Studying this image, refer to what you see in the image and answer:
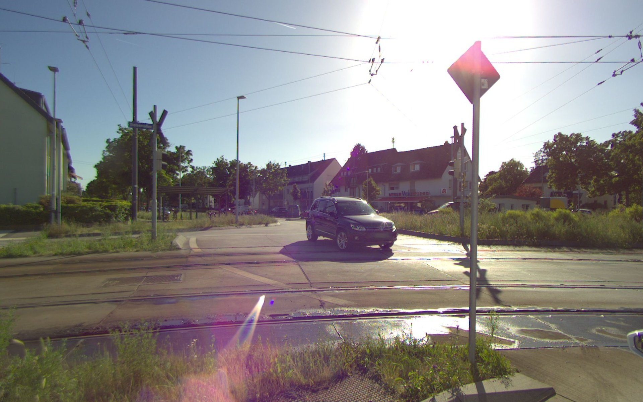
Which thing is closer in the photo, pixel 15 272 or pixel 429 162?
pixel 15 272

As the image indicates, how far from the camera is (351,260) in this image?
27.5 feet

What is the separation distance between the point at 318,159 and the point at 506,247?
69036mm

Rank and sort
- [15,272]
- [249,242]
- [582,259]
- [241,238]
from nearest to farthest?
[15,272]
[582,259]
[249,242]
[241,238]

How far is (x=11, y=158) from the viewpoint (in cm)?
2177

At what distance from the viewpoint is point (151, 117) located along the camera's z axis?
11.5 metres

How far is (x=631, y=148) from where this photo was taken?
110 ft

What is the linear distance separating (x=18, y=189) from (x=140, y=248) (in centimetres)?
1900

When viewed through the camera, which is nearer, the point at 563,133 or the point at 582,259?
the point at 582,259

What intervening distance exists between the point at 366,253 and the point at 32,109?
25.8m

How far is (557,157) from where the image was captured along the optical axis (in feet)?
141

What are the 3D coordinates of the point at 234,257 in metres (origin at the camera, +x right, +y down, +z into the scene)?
(-2.31, 1.36, 8.55)

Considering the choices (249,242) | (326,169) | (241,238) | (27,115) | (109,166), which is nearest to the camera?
(249,242)

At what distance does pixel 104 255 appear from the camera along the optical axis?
29.3 feet

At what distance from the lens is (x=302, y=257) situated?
28.5 ft

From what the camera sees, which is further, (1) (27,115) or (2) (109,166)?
(2) (109,166)

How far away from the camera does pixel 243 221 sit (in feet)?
75.3

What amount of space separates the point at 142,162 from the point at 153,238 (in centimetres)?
3938

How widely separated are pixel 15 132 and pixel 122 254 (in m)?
20.5

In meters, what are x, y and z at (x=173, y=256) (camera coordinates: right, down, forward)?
(-4.07, 1.37, 8.91)

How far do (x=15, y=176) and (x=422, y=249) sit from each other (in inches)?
1041

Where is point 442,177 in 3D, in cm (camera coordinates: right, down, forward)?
(1664, -353, 4620)

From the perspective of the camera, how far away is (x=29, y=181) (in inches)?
878
